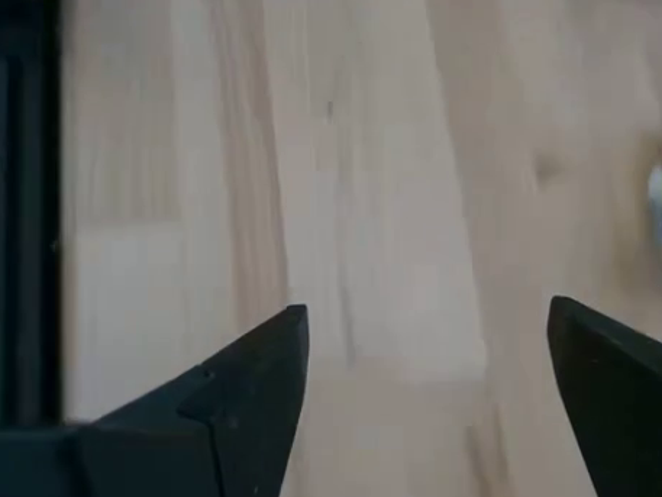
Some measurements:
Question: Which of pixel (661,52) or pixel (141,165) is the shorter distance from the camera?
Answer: Pixel (141,165)

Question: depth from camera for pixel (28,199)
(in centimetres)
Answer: 21.1 cm

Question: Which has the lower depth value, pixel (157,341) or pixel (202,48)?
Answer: Pixel (157,341)

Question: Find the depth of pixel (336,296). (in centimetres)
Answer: 21.8 cm

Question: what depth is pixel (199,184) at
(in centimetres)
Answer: 22.4 cm

